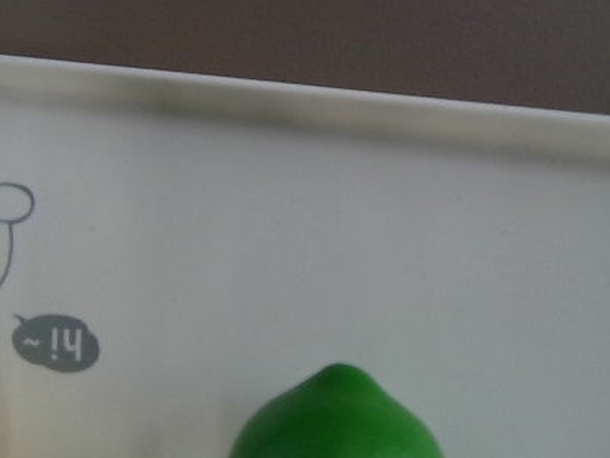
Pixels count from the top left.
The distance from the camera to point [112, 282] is 19.5 centimetres.
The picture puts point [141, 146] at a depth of 19.5 centimetres.
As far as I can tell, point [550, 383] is 17.1 centimetres from the camera.
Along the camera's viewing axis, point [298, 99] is 18.0 centimetres out.
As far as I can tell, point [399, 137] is 18.0 centimetres from the camera.
